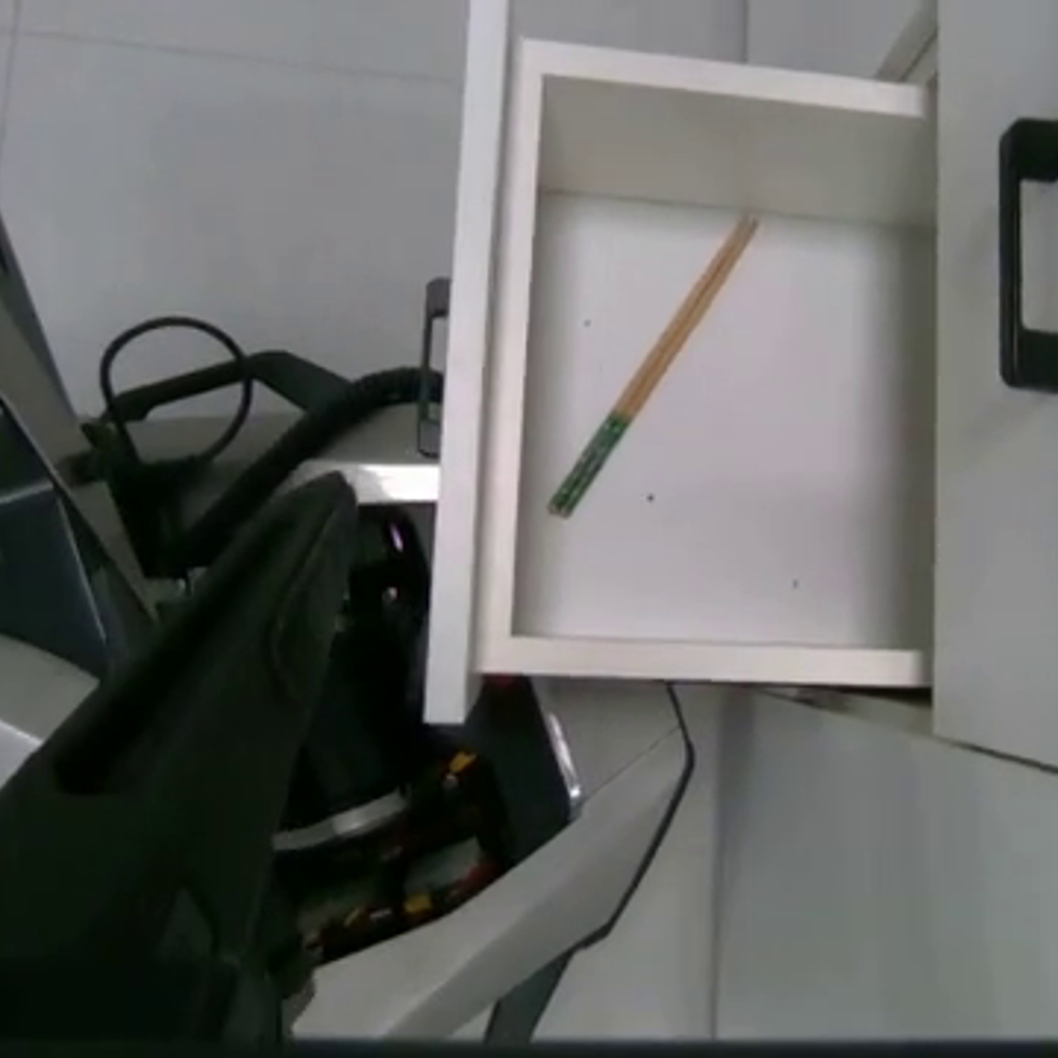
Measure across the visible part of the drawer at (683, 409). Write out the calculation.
Real size: about 32.1 cm
Edges: (680, 677), (688, 60)
Size in the image = sqrt((688 - 680)^2 + (677 - 60)^2) = 617 px
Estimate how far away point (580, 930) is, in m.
0.716
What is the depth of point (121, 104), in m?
0.886
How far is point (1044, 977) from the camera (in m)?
0.357
